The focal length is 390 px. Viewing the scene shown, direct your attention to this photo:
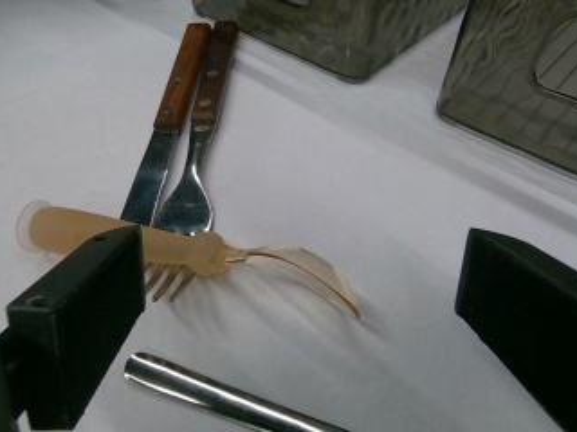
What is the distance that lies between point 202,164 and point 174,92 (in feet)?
0.170

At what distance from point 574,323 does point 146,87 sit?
22.2 cm

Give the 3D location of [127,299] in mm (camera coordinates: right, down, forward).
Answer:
(-34, 17, 79)

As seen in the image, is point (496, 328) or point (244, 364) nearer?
point (496, 328)

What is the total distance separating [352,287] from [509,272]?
0.212ft

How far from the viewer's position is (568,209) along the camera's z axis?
16.4cm

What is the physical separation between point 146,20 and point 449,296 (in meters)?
0.269

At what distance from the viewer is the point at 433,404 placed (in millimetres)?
118

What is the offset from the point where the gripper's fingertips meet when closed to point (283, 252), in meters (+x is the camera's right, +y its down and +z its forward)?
(-0.003, 0.008, 0.037)

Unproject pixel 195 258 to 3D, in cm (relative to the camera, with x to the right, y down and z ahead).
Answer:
(-3.1, 1.4, 13.0)

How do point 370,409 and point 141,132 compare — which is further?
point 141,132

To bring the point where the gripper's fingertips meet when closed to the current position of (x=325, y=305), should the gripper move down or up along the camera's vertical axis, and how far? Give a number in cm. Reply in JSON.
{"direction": "down", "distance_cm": 2.5}

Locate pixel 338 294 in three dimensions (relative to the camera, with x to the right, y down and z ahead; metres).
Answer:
(0.017, 0.027, 0.137)

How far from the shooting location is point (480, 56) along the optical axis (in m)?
0.169

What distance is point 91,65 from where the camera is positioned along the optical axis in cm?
24.0

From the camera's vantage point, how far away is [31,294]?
0.192 feet

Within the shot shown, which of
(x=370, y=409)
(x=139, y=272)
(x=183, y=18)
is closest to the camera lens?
(x=139, y=272)

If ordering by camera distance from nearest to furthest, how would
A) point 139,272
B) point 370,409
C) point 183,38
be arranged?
point 139,272 < point 370,409 < point 183,38

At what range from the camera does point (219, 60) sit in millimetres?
219

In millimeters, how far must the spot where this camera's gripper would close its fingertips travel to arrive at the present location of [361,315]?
43

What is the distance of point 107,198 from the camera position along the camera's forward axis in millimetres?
169

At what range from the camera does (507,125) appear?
0.179m

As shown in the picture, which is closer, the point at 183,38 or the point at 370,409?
the point at 370,409

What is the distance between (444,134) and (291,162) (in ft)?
0.248

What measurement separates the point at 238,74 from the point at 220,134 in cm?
5.4

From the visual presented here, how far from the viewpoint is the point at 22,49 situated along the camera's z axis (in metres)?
0.255

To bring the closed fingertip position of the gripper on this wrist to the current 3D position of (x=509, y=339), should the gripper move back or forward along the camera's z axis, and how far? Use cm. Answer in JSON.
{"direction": "back", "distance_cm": 2.9}
